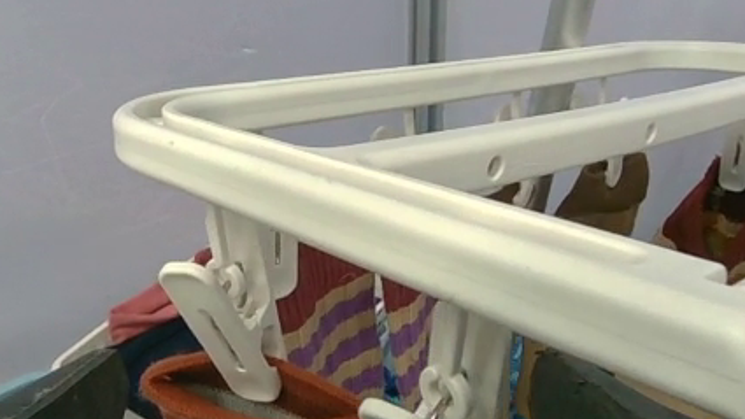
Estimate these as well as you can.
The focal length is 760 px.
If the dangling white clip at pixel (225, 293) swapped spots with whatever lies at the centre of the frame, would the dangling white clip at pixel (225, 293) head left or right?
Right.
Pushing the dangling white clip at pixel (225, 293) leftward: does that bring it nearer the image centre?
No.
